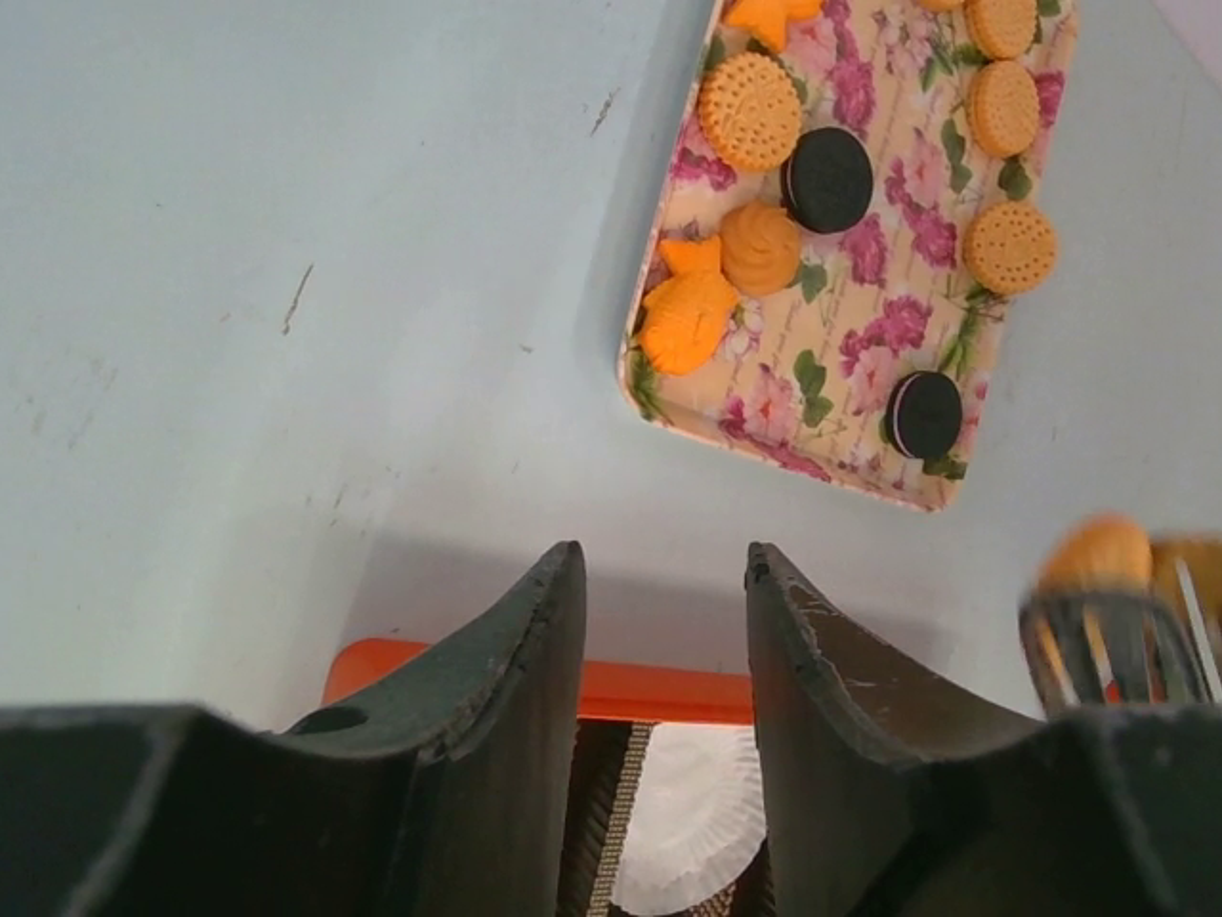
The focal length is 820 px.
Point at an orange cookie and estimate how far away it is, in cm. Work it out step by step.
Pixel: (749, 109)
Opposite edges: (729, 60), (772, 168)
Apparent size = √((772 - 729)² + (168 - 60)²) = 116 px
Actual size ≈ 4.7 cm
Distance = focal length · actual size / apparent size = 820 · 4.7 / 116 = 33.2 cm
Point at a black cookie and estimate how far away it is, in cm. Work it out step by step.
Pixel: (827, 182)
Opposite edges: (821, 128), (833, 232)
Apparent size = √((833 - 821)² + (232 - 128)²) = 105 px
Actual size ≈ 4.6 cm
Distance = focal length · actual size / apparent size = 820 · 4.6 / 105 = 35.9 cm
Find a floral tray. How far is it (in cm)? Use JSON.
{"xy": [884, 314], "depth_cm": 41.0}
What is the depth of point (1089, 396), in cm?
51.1
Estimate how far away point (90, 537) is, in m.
0.256
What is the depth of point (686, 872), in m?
0.374
